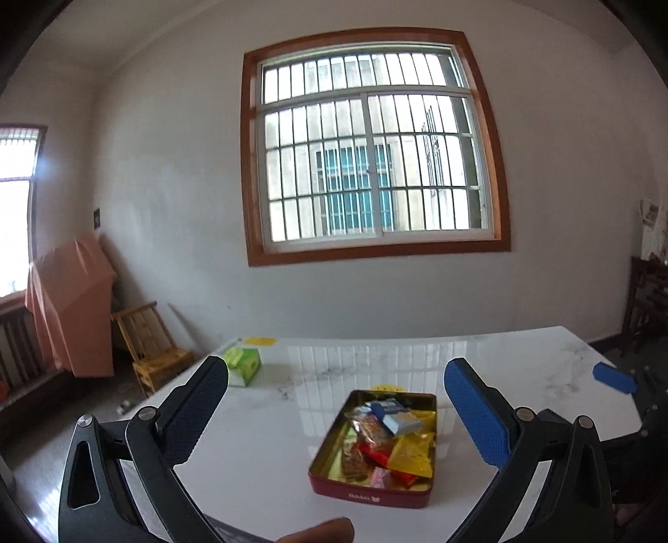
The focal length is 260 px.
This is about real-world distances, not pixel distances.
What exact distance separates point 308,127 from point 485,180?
117.5 centimetres

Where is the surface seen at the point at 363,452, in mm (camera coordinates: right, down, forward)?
(47, 278, 354)

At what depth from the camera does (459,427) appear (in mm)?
396

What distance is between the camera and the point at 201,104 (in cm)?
132.3

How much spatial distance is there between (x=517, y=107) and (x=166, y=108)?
2.520 m

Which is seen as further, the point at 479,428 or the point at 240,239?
the point at 240,239

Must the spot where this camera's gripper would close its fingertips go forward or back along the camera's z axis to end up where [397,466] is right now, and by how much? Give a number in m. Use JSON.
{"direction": "forward", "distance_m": 0.178}

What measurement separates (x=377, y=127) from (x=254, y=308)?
1.371 m

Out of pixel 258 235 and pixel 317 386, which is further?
pixel 258 235

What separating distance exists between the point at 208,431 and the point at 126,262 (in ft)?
6.586

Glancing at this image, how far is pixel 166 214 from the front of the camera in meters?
1.511

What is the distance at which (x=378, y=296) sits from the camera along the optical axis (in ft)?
4.545

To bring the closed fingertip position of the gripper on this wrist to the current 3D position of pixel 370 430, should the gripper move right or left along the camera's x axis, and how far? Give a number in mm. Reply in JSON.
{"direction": "right", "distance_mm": 61}

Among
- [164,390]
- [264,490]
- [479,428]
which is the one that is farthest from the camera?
[164,390]

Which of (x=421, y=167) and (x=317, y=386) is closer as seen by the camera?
(x=317, y=386)

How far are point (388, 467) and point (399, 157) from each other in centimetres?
156.7

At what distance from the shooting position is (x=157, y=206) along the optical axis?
1512mm

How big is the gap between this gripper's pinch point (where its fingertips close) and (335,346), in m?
0.728

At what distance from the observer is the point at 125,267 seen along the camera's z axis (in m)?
1.676

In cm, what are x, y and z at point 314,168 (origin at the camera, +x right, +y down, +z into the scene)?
(-13.1, -73.3, 153.0)

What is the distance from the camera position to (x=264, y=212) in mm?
1575

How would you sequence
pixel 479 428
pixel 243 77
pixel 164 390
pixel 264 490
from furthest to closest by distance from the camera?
pixel 243 77, pixel 164 390, pixel 264 490, pixel 479 428

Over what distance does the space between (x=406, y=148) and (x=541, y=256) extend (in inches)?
42.36

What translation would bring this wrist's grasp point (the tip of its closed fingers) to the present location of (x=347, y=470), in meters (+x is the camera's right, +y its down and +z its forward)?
(0.021, 0.263, 0.199)

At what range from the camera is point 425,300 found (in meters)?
1.348

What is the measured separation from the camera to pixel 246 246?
1.457 m

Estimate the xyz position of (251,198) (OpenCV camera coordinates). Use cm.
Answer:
(-49.5, -49.8, 141.2)
